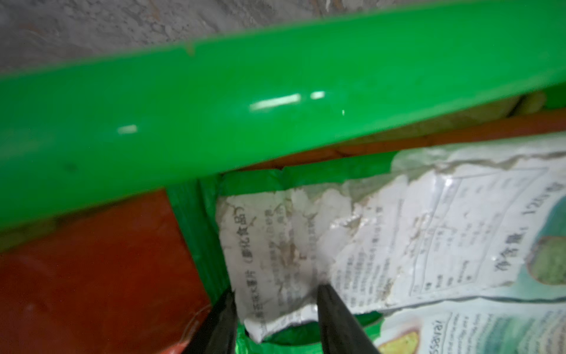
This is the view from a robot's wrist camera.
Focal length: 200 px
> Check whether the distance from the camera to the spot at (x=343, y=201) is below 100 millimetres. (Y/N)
Y
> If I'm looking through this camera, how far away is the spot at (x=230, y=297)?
84 millimetres
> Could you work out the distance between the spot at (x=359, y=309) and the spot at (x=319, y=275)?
33 millimetres
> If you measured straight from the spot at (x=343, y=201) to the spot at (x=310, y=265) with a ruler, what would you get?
28 millimetres
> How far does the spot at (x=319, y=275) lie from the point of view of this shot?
82 millimetres
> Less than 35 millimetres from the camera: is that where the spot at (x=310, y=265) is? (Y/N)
N
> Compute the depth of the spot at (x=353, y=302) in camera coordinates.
92 millimetres
